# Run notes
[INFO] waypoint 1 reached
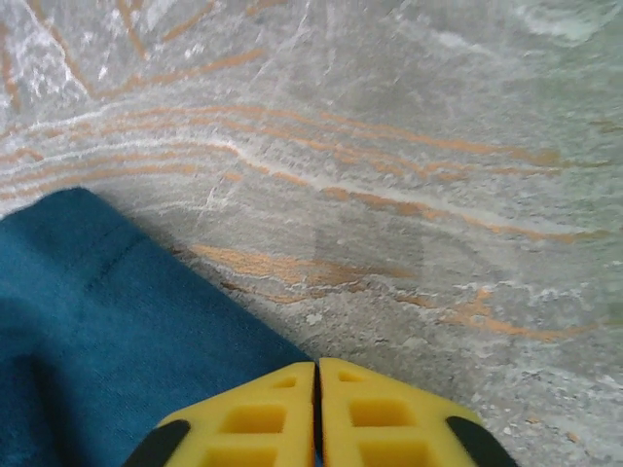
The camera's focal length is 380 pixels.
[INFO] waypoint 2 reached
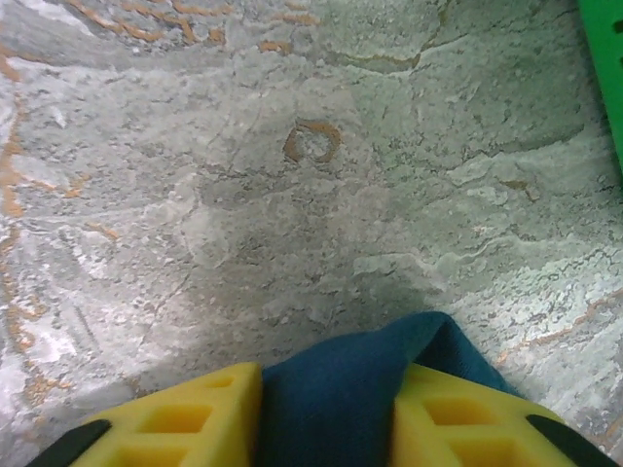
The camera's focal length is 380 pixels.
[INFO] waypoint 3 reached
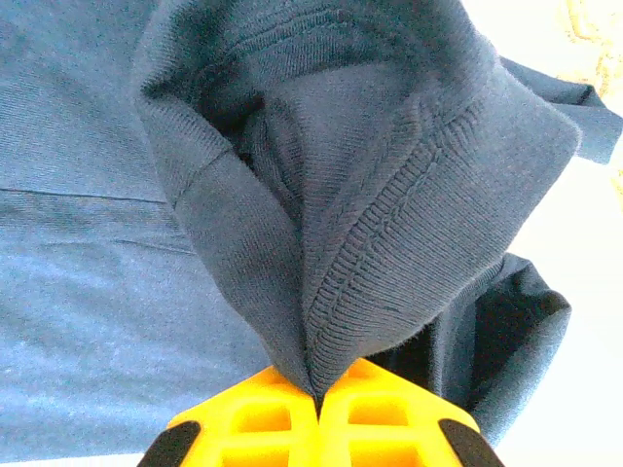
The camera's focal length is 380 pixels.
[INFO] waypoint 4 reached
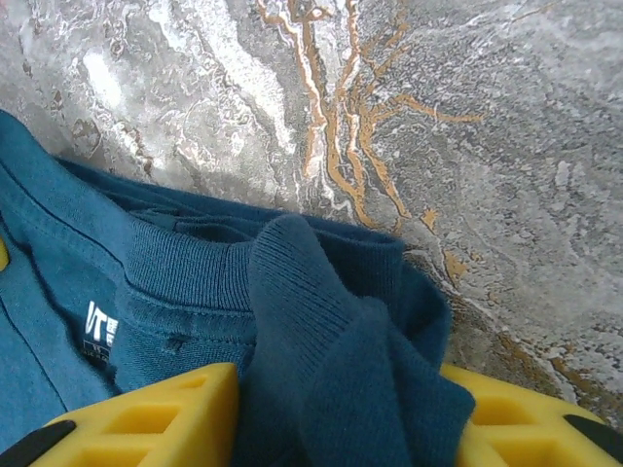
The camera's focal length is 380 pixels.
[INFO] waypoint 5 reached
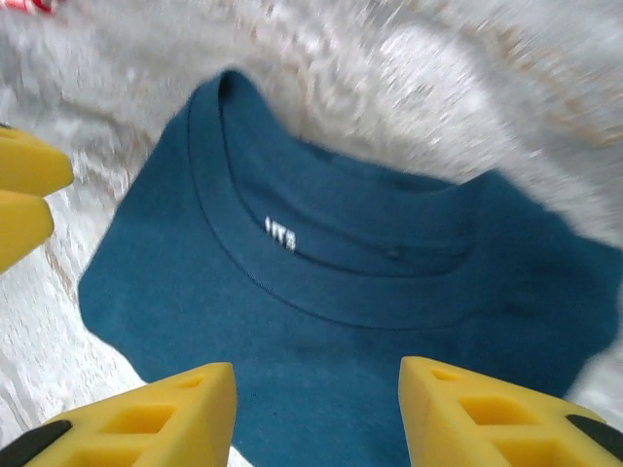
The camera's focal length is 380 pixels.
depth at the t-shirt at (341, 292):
17.5 cm.
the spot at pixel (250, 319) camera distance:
19.5 cm.
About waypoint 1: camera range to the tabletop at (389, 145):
9.9 cm.
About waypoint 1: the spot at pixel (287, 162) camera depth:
10.2 cm.
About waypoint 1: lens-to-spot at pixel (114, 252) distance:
9.8 cm.
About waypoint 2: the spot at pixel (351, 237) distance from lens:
10.1 cm.
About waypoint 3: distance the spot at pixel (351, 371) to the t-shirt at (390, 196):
4.0 cm.
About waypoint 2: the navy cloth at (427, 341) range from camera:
9.1 cm.
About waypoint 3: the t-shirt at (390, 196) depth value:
6.7 cm.
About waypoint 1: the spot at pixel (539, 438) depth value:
9.2 cm.
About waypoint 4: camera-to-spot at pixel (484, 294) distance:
8.6 cm.
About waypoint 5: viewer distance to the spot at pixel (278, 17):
25.1 cm.
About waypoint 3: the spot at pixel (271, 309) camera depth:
7.5 cm.
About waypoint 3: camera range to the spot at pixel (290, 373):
7.4 cm.
